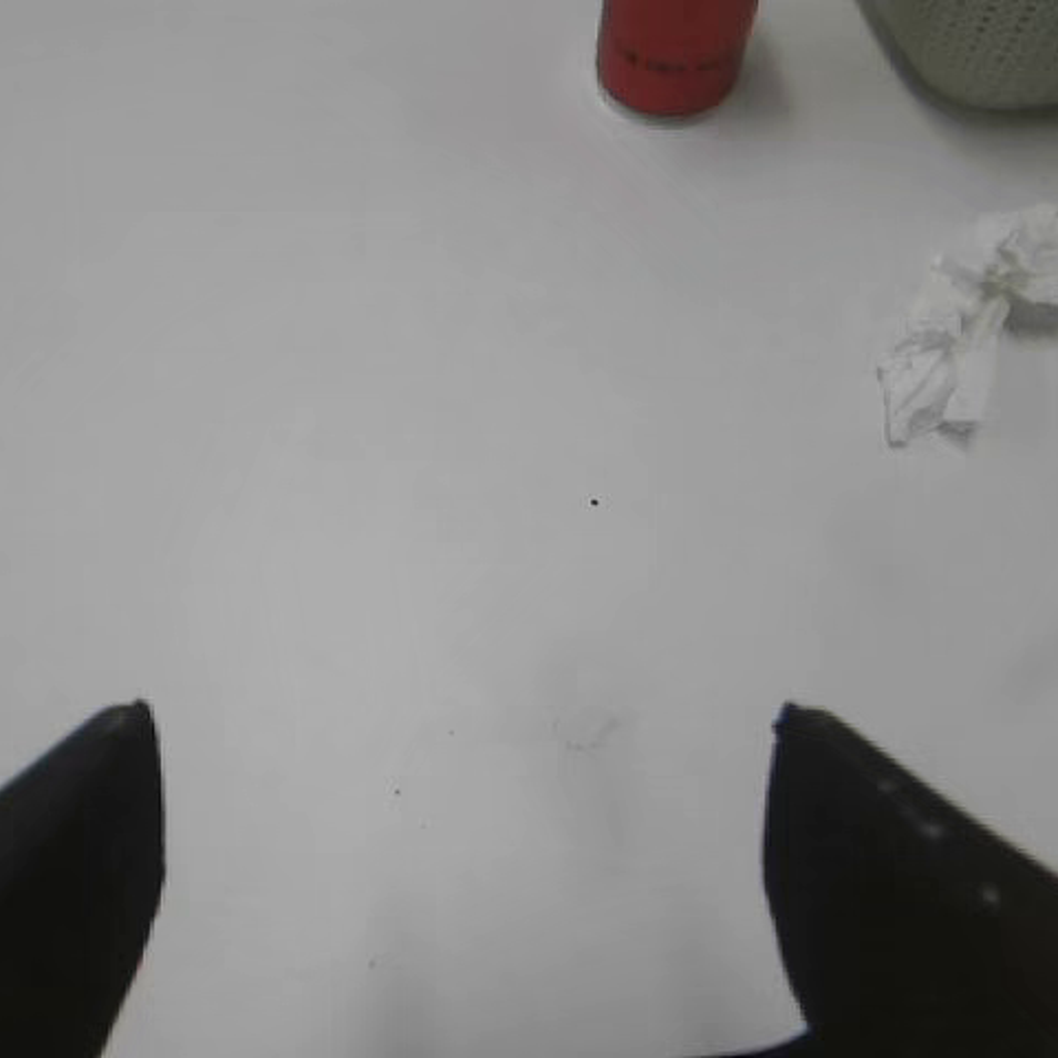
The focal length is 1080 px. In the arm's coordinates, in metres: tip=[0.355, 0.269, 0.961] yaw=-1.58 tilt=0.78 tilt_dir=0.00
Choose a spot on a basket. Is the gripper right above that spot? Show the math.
Basket: pixel (988, 54)
Going straight down, the gripper lands at: (452, 893)
Error right in the picture ≈ 0.195 m
Error up in the picture ≈ 0.291 m
Picture right, in the arm's axes = (cos(yaw), sin(yaw)) = (cos(-1.58), sin(-1.58)) = (-0.009, -1.000)
Picture up, in the arm's axes = (-sin(yaw), cos(yaw)) = (1.000, -0.009)
Move = error right · picture right + error up · picture up = 0.195 · (-0.009, -1.000) + 0.291 · (1.000, -0.009) = (0.289, -0.198) m
Target = tip + move = (0.355, 0.269) + (0.289, -0.198) = (0.644, 0.071) m
Length of the move = √(0.289² + (-0.198)²) = 0.350 m
Lined up (within 0.02 m)? 0.350 ≥ 0.02, so no
